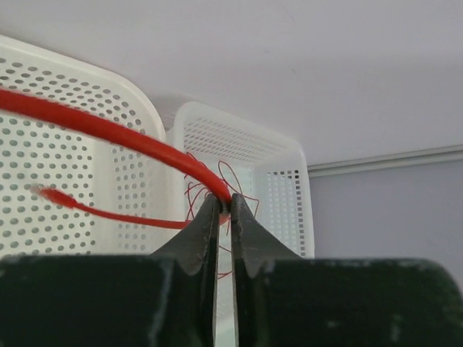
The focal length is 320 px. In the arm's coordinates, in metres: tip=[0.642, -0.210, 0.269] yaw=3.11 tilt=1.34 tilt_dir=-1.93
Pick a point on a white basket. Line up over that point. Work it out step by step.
White basket: pixel (17, 152)
Spot straight below the gripper: (15, 228)
Offset right in the image ≈ -0.012 m
Offset up in the image ≈ 0.072 m
Image right, in the arm's axes = (cos(yaw), sin(yaw)) = (cos(3.11), sin(3.11)) = (-1.000, 0.032)
Image up, in the arm's axes = (-sin(yaw), cos(yaw)) = (-0.032, -1.000)
Move = offset right × image right + offset up × image up = -0.012 × (-1.000, 0.032) + 0.072 × (-0.032, -1.000) = (0.010, -0.072) m
New position = tip + move = (0.642, -0.210) + (0.010, -0.072) = (0.652, -0.282) m
Distance to move = √(0.010² + (-0.072)²) = 0.073 m
Lined up before the move (within 0.02 m)? 0.073 ≥ 0.02, so no
